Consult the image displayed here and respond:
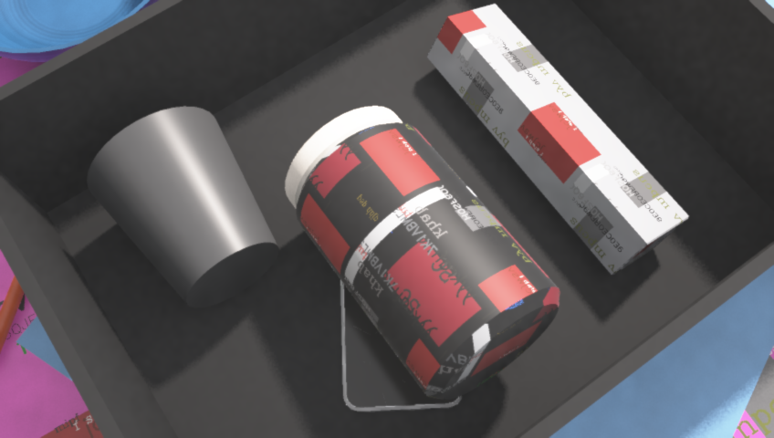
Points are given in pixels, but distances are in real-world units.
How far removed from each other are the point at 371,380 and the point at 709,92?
0.912 feet

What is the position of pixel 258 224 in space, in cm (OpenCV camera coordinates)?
(-7.2, 0.3, 43.3)

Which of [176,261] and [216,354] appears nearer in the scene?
[176,261]

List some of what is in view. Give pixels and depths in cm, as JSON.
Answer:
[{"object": "cup", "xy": [184, 203], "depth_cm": 41.7}]

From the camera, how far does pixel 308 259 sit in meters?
0.49

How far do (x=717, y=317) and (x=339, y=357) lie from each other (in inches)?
9.24

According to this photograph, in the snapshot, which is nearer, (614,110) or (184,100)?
(184,100)

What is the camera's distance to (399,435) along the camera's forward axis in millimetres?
448

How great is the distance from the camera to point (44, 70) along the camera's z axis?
0.40 m

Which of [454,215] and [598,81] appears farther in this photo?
[598,81]

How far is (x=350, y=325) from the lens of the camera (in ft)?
1.52

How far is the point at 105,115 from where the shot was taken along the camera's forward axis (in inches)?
17.99

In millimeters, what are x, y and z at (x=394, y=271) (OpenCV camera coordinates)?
(4, 26, 382)

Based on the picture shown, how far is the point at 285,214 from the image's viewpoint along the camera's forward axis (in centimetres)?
49.8

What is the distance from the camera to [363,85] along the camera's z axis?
53.3cm

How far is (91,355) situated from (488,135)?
0.28 m

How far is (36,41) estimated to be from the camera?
542mm

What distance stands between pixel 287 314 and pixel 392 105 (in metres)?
0.16
